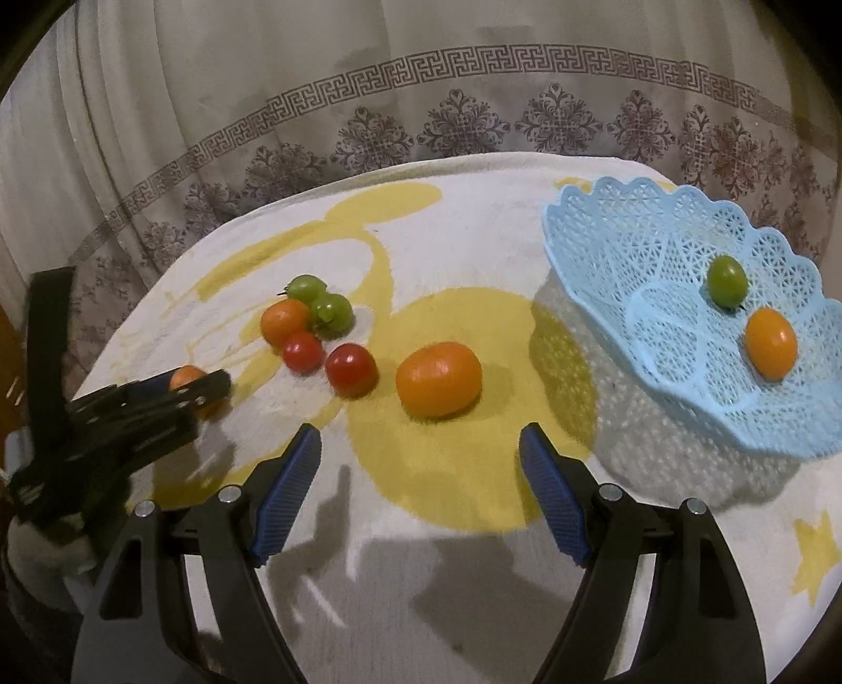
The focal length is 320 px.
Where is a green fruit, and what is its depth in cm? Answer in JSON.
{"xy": [331, 314], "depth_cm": 20.7}
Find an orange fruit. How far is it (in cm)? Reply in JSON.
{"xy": [440, 378], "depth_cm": 14.5}
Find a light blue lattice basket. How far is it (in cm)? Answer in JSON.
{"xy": [632, 250], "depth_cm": 18.0}
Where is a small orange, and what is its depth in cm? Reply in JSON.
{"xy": [288, 317], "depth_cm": 20.5}
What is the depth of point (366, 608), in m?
0.101
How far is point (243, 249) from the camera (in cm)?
36.3
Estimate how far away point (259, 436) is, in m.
0.174
